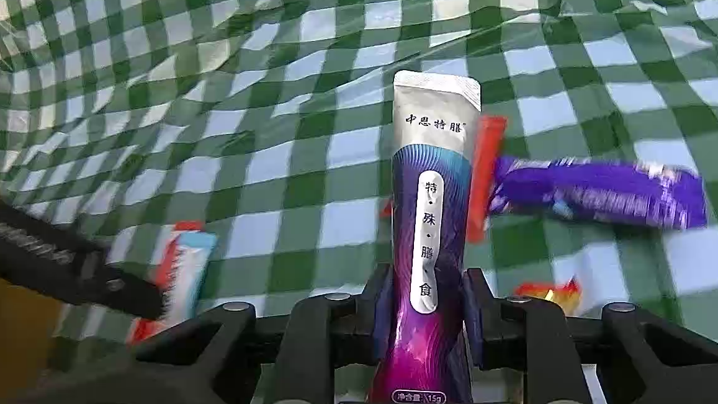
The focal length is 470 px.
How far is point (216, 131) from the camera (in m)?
0.34
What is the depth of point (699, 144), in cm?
22.7
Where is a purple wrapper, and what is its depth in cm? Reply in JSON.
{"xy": [659, 196], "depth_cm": 17.7}
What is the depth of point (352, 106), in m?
0.32
